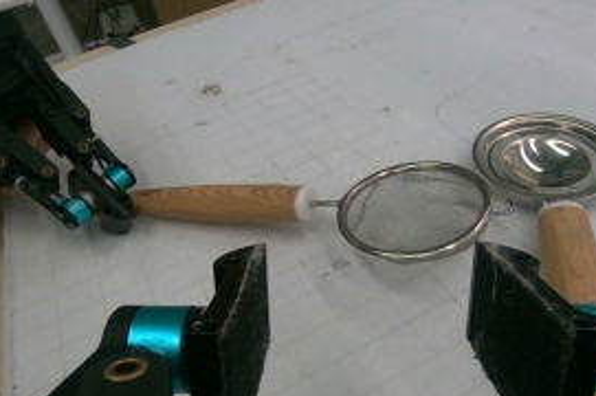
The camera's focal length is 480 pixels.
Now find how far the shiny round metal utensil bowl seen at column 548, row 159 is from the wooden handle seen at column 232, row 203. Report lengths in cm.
About 16.3 centimetres.
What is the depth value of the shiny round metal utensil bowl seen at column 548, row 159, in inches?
About 9.5 inches.
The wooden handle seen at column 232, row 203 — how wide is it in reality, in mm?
About 19 millimetres.
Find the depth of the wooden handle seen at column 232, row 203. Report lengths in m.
About 0.249 metres.
